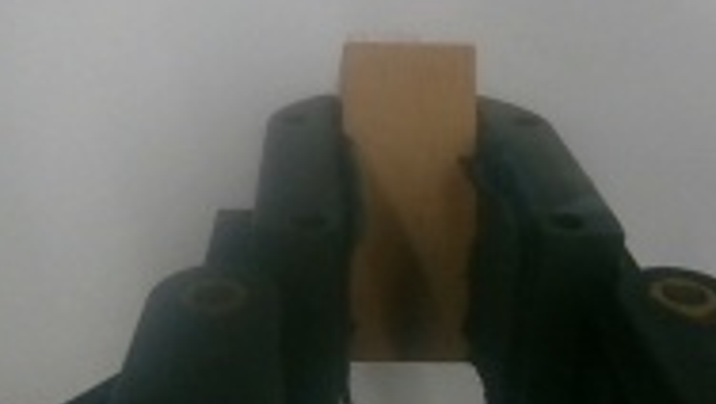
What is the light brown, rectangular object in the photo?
A wooden block

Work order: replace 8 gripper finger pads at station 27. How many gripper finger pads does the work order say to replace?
8 finger pads

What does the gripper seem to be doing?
Gripping an object

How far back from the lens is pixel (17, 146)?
Roughly 13.0 cm.

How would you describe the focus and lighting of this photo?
The photo is blurry and rather dim.

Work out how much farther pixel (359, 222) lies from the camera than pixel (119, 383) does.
Roughly 3.3 cm.

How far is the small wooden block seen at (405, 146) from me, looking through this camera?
Roughly 9.7 cm.

